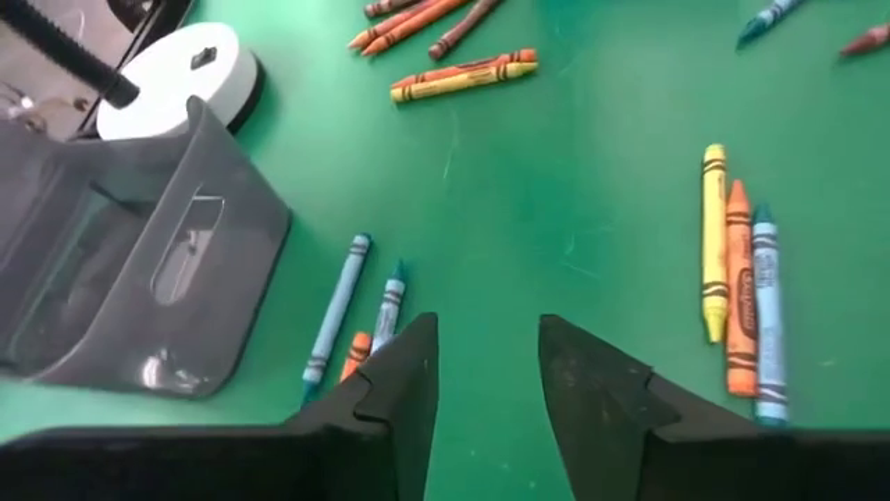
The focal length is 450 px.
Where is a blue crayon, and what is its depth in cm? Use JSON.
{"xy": [359, 248], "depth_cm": 23.6}
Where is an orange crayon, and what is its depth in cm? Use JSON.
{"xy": [743, 317], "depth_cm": 16.9}
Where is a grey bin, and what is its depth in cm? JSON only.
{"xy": [177, 263], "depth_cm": 19.4}
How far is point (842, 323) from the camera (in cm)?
16.5
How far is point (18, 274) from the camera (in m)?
0.292
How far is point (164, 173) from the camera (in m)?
0.294
